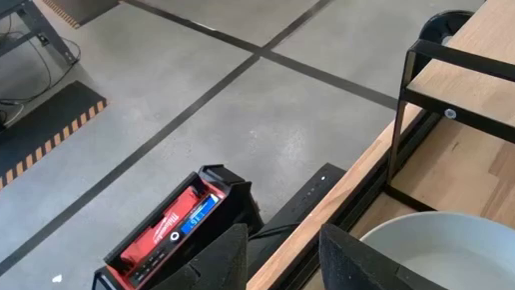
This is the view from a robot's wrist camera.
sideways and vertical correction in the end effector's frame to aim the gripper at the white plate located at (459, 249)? 172 millimeters to the right; 101 millimeters down.
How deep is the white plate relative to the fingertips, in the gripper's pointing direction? 158 millimeters.
